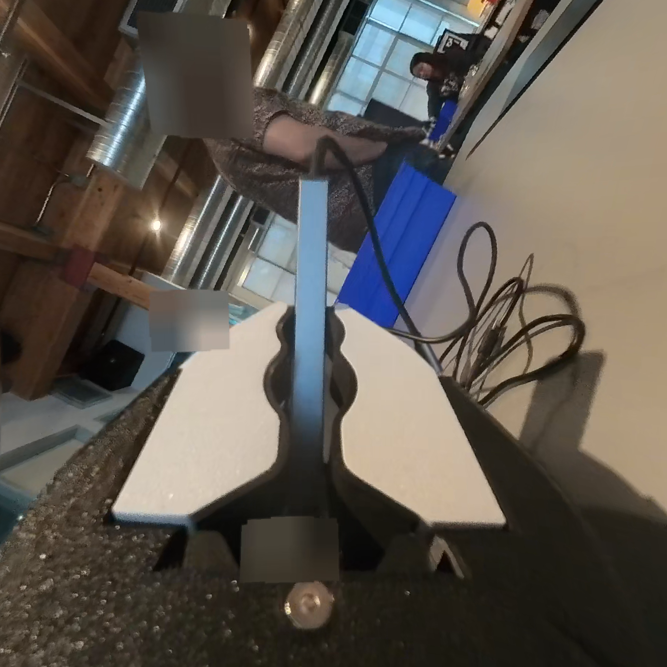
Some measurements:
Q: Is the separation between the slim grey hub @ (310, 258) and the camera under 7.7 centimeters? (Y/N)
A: N.
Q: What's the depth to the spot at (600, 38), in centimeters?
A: 33.0 centimeters.
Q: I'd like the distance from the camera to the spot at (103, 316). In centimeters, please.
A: 415.1 centimeters.
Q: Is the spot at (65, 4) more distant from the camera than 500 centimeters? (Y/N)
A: N.
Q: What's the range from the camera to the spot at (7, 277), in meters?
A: 3.021 meters.
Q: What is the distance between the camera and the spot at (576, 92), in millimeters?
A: 321 millimeters.
